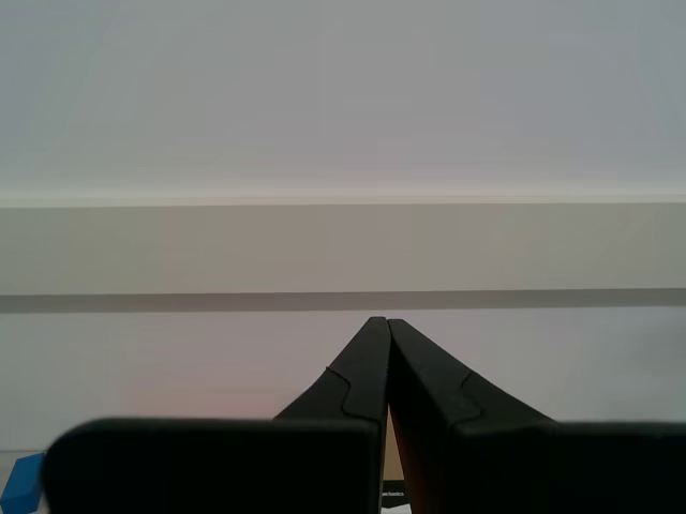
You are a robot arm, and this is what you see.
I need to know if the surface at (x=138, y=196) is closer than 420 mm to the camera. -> yes
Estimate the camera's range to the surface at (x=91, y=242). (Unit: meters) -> It's roughly 0.292 m from the lens.
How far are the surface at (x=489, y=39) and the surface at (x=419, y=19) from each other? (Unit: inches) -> About 1.7 in.
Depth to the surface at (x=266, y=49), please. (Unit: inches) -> About 10.0 in.
